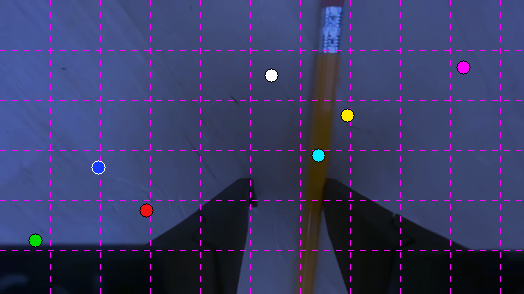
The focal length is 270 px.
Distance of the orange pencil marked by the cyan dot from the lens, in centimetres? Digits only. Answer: 8.6
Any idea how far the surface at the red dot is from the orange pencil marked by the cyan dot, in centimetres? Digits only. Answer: 6.0
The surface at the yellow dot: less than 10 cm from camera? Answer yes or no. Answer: yes
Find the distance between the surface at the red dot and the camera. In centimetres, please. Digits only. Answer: 8.8
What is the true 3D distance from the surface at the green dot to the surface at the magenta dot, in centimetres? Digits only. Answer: 15.0
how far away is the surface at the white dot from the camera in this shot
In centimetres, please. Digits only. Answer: 7.9
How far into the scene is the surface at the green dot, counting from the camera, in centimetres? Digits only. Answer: 9.0
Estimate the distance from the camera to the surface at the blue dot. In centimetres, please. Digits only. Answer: 8.4
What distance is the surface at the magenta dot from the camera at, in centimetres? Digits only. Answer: 8.1
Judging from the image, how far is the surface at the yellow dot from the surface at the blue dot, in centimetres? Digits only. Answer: 8.0
